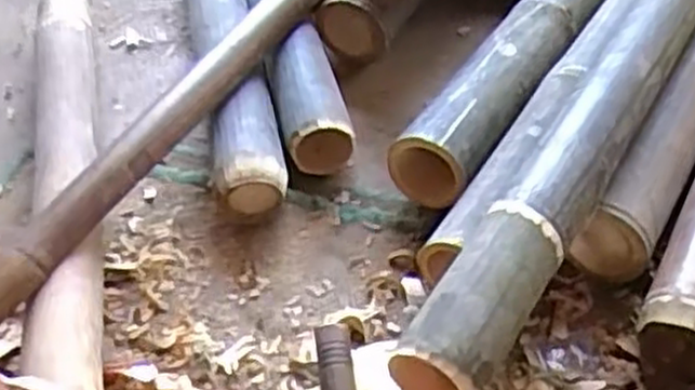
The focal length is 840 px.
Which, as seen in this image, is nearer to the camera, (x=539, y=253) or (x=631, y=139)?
(x=539, y=253)

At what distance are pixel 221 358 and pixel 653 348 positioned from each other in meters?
0.32

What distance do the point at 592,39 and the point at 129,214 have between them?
0.46m

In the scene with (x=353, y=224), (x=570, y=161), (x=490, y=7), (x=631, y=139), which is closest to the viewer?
(x=570, y=161)

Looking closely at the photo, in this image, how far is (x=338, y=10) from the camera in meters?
0.85

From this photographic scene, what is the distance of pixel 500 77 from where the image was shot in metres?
0.75

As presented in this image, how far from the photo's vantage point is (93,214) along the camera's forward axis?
0.63 m

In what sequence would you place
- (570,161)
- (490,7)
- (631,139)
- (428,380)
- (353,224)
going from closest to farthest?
(428,380), (570,161), (631,139), (353,224), (490,7)

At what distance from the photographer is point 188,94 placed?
71.8 centimetres

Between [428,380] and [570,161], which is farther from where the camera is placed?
[570,161]

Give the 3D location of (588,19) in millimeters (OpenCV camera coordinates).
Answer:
(245, -178, 842)

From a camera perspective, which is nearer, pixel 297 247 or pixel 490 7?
pixel 297 247

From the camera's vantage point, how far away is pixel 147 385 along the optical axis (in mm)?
618

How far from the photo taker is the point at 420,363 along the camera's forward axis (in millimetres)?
507

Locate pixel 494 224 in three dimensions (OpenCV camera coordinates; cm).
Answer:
(10.0, 1.9, 57.7)

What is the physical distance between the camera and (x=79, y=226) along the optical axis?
62.4 centimetres

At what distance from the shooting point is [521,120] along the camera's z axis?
0.72 meters

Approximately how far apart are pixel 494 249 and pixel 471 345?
7.6 cm

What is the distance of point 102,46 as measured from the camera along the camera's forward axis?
895mm

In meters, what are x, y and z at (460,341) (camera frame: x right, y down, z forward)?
(0.067, 0.086, 0.503)

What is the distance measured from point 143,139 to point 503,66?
0.32m

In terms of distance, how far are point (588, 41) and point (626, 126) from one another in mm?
164

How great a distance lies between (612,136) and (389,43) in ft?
1.00
